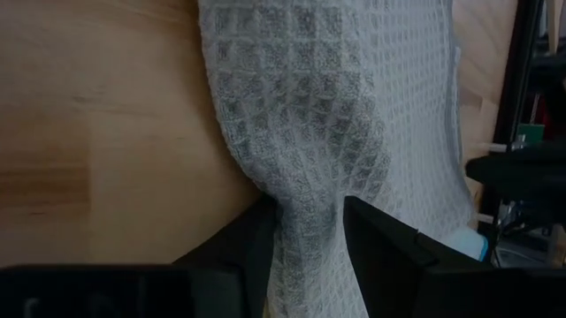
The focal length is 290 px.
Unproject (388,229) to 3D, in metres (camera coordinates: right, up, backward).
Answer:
(0.027, -0.018, -0.075)

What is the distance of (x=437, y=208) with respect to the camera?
8.37 inches

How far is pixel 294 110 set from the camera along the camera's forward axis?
0.09 meters

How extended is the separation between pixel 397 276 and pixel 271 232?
0.139 ft

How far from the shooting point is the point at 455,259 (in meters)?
0.06

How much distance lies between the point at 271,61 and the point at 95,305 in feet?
0.23

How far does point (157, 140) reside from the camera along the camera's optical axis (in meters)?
0.07

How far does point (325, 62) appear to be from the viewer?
8.8cm

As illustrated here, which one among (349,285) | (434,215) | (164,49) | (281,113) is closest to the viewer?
(164,49)

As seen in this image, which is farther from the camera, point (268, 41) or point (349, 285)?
point (349, 285)

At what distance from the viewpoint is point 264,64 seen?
82mm

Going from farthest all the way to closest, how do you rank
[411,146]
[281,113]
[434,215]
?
[434,215] > [411,146] > [281,113]

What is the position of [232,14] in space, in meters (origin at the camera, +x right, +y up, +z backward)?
(-0.014, 0.038, -0.074)

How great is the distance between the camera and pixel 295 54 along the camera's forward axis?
0.275 feet

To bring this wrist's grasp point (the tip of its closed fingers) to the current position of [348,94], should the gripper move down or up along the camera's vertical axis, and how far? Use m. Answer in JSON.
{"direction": "up", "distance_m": 0.042}

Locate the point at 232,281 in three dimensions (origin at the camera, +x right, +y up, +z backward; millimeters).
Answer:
(-10, -22, -52)

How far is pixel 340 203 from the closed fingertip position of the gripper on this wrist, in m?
0.02

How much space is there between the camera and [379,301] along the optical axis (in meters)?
0.08

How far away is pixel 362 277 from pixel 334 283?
42 millimetres

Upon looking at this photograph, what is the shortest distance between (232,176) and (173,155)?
0.02 metres

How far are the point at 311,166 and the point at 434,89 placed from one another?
0.13m

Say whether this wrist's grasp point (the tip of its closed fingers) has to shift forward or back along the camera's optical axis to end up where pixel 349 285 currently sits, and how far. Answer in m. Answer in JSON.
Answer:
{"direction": "forward", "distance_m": 0.026}

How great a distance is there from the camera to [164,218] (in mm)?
76

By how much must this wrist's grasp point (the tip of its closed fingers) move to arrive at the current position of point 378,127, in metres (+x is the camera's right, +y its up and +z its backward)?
(0.026, 0.032, -0.001)

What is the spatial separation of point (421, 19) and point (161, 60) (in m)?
0.15

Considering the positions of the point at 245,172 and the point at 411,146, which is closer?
the point at 245,172

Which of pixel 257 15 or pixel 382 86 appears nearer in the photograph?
pixel 257 15
